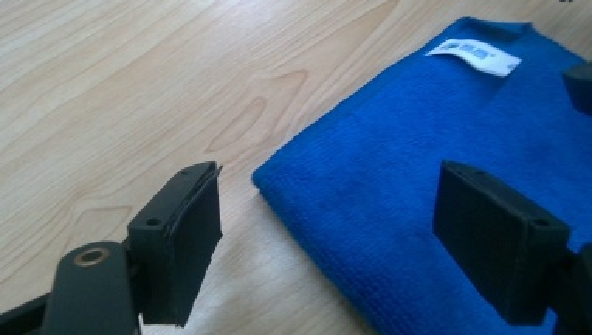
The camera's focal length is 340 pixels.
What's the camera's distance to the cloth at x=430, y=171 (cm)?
12.1

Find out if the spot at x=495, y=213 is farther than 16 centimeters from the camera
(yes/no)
no

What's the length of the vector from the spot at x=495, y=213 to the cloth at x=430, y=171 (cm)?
4.8

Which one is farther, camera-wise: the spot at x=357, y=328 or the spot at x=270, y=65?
spot at x=270, y=65

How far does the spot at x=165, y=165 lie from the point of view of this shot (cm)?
14.3

